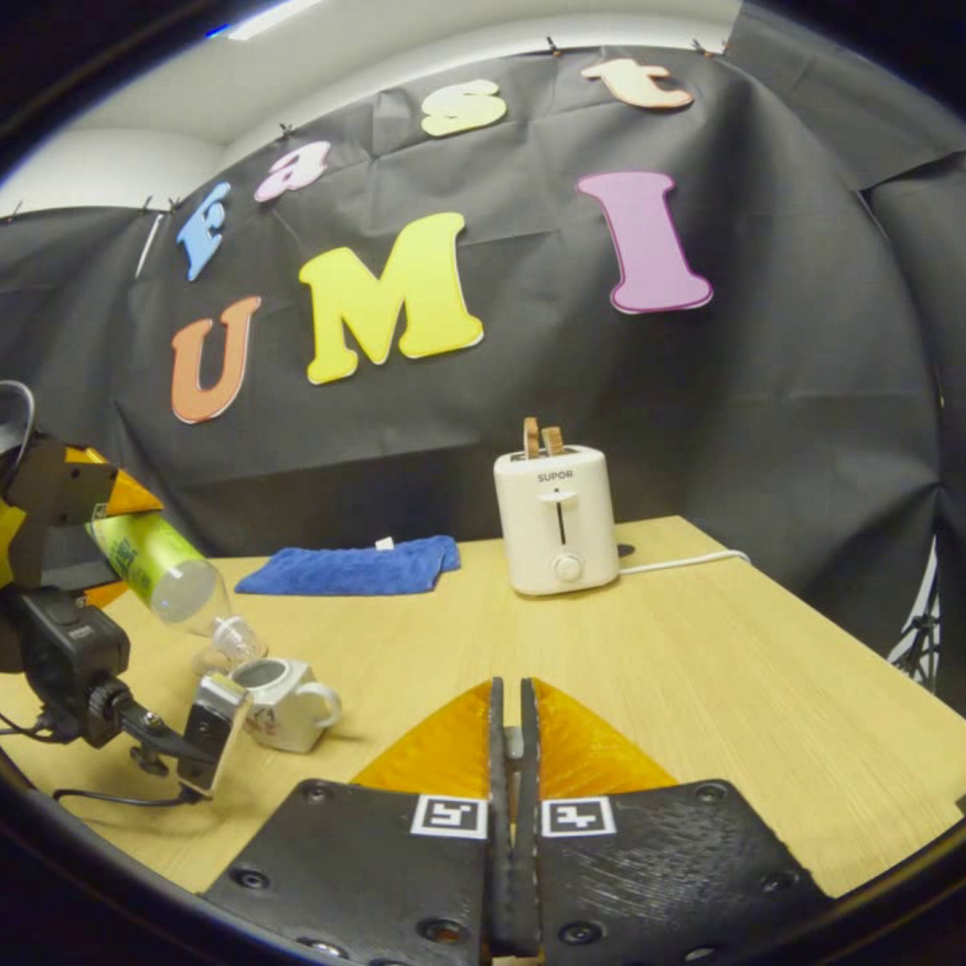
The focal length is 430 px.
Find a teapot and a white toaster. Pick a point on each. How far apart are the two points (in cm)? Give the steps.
Teapot: at (286, 698), depth ≈ 20.3 cm
White toaster: at (554, 521), depth ≈ 43.8 cm
Difference across the image ≈ 20.8 cm
Depth difference = 43.8 - 20.3 = 23.5 cm
Total distance = sqrt(difference across the image^2 + depth difference^2) = sqrt(20.8^2 + 23.5^2) = 31.4 cm
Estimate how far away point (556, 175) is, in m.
0.558
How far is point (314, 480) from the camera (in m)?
0.735
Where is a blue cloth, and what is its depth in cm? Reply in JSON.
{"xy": [346, 568], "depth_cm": 59.5}
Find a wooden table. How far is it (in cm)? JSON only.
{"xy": [729, 670], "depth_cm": 25.8}
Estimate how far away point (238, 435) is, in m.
0.753
